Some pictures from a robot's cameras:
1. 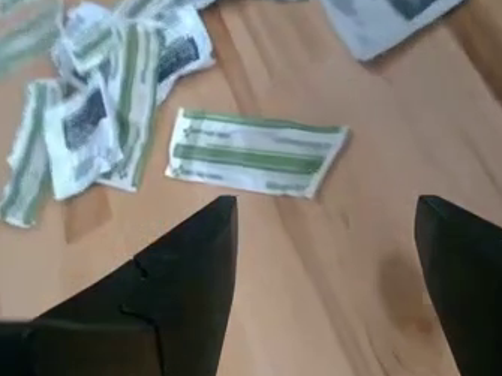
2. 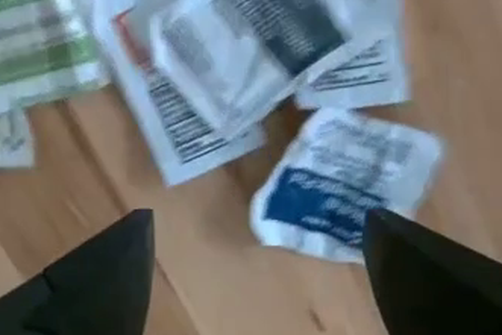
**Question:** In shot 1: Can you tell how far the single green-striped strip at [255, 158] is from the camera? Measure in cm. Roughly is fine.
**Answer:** Its depth is about 22 cm.

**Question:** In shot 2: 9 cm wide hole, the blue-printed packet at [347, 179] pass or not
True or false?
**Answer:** True

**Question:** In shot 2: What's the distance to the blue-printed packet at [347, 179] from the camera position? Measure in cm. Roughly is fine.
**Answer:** It's about 15 cm away.

